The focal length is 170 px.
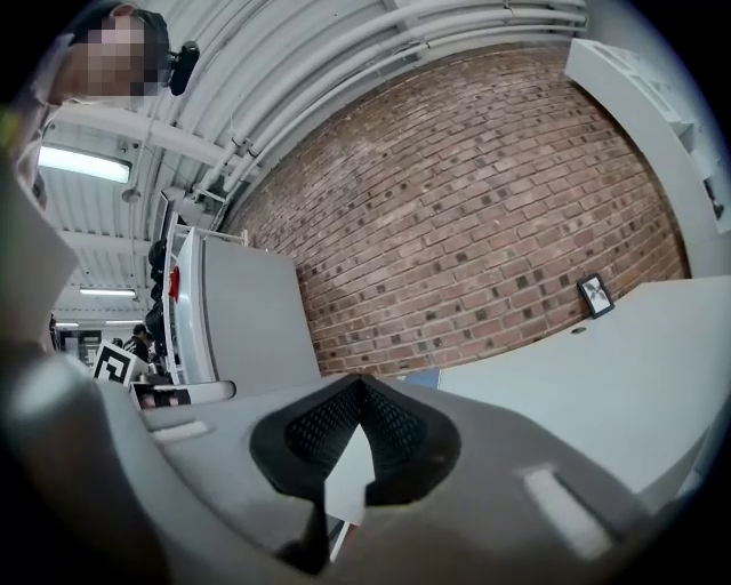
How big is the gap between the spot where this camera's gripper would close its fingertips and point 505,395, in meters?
0.453

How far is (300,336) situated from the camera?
2.656 feet

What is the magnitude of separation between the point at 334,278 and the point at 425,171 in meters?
0.675

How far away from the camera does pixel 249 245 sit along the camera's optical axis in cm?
133.7

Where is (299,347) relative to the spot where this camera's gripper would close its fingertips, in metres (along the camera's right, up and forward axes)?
(-0.291, -0.219, 0.672)

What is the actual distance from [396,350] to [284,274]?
26.04 inches

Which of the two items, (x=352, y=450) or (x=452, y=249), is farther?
(x=452, y=249)

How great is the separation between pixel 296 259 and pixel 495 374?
1.111 metres

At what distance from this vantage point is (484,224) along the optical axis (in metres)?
0.556

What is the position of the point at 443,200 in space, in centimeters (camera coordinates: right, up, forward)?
(34.0, 37.7, 62.8)

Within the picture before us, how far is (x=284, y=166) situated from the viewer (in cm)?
115.0

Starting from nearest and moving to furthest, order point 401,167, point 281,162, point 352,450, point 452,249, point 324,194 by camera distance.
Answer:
1. point 352,450
2. point 452,249
3. point 401,167
4. point 324,194
5. point 281,162

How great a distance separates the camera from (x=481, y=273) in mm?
566

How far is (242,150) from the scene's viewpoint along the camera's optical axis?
0.966m

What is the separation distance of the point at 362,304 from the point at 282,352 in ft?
1.370

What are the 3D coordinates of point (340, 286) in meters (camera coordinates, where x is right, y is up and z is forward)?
(-0.106, 0.025, 0.862)

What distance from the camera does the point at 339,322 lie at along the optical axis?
863 mm

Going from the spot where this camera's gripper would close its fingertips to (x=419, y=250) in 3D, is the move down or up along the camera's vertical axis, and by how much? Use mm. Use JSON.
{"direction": "up", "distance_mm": 220}

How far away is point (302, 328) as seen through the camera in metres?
0.833

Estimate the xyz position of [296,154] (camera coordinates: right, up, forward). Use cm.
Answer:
(-51.1, 106.8, 109.1)

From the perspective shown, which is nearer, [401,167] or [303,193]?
[401,167]

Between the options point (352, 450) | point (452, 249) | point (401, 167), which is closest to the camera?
point (352, 450)

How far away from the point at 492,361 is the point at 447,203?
2.069 feet

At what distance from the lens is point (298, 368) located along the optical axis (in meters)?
0.727

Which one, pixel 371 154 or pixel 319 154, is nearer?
pixel 371 154

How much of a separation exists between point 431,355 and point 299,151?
1.602 metres

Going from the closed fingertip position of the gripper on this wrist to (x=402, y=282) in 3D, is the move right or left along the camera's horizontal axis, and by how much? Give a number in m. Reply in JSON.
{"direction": "right", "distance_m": 0.179}
